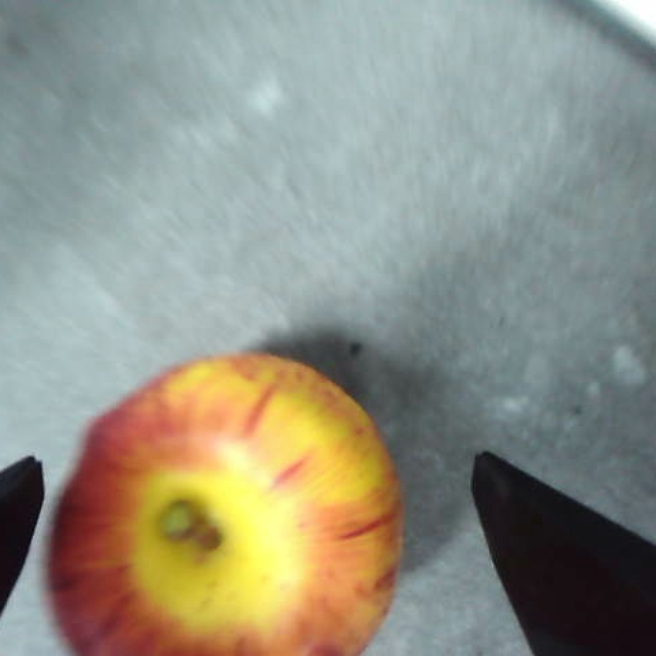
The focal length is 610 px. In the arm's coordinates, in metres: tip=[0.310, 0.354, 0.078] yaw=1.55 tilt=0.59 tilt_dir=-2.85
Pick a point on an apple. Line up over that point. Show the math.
Apple: pixel (227, 513)
Going straight down, the gripper lands at: (263, 474)
Gap right in the picture ≈ -0.002 m
Gap up in the picture ≈ -0.005 m
Picture right, in the arm's axes = (cos(yaw), sin(yaw)) = (cos(1.55), sin(1.55)) = (0.021, 1.000)
Picture up, in the arm's axes = (-sin(yaw), cos(yaw)) = (-1.000, 0.021)
Move = gap right × picture right + gap up × picture up = -0.002 × (0.021, 1.000) + (-0.005) × (-1.000, 0.021) = (0.005, -0.002) m
New position = tip + move = (0.310, 0.354) + (0.005, -0.002) = (0.315, 0.352) m
Length of the move = √(0.005² + (-0.002)²) = 0.005 m
Lined up already (within 0.02 m)? 0.005 < 0.02, so yes
